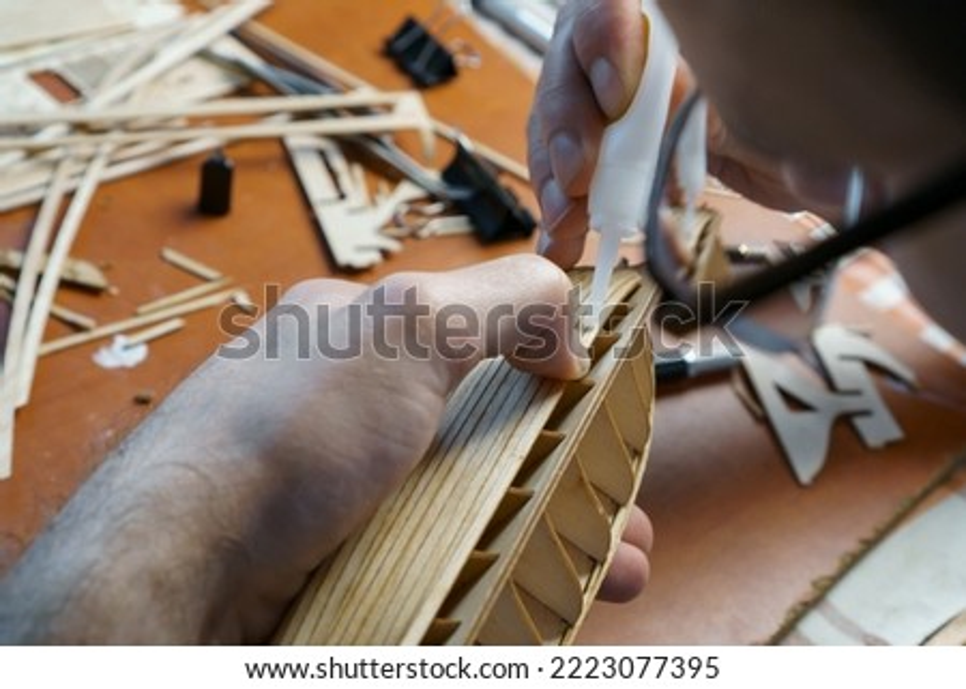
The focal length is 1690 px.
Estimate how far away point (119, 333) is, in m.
0.669
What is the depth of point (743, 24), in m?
0.390
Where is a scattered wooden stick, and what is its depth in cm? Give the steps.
Pixel: (350, 82)
Edges: (237, 28), (529, 174)
Apparent size = √((529 − 237)² + (174 − 28)²) = 326 px
Actual size ≈ 16.2 cm
Depth = focal length × actual size / apparent size = 1690 × 16.2 / 326 = 84.0 cm
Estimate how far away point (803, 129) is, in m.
0.402
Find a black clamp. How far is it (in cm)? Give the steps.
Pixel: (486, 198)
Edges: (454, 157), (518, 237)
Apparent size = √((518 − 454)² + (237 − 157)²) = 102 px
Actual size ≈ 4.5 cm
Depth = focal length × actual size / apparent size = 1690 × 4.5 / 102 = 74.6 cm
